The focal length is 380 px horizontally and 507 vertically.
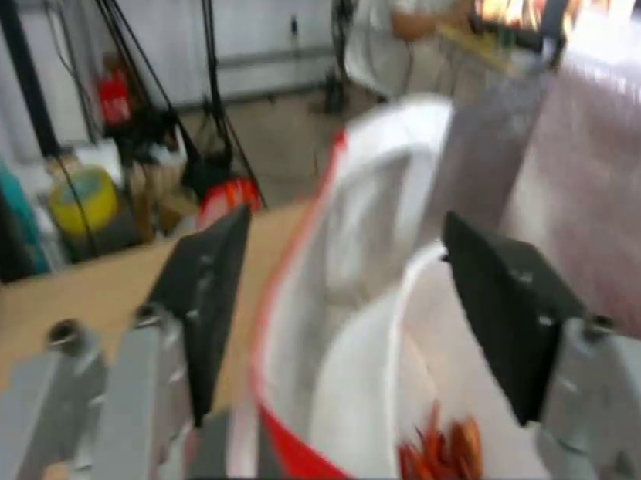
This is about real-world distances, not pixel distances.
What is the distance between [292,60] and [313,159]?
2.981ft

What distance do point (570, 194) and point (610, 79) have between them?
69 millimetres

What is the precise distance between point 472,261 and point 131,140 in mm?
2094

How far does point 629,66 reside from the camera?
0.252 m

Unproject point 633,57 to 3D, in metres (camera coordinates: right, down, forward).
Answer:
(0.209, -0.091, 0.250)

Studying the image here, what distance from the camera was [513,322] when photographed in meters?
0.093

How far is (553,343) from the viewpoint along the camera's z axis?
0.084 meters

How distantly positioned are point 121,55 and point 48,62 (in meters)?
1.034

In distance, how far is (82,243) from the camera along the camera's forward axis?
0.792m

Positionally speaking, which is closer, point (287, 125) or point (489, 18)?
point (489, 18)

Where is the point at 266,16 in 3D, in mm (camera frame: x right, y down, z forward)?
(-395, -1240, 2762)

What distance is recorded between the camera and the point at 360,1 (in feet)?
6.374

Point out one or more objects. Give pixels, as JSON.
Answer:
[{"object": "bag", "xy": [318, 267]}, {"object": "white bowl", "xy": [355, 411]}]

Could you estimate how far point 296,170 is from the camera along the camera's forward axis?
2.275m

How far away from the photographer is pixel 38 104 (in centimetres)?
96.0

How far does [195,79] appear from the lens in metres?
2.733

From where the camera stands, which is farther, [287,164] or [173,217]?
[287,164]
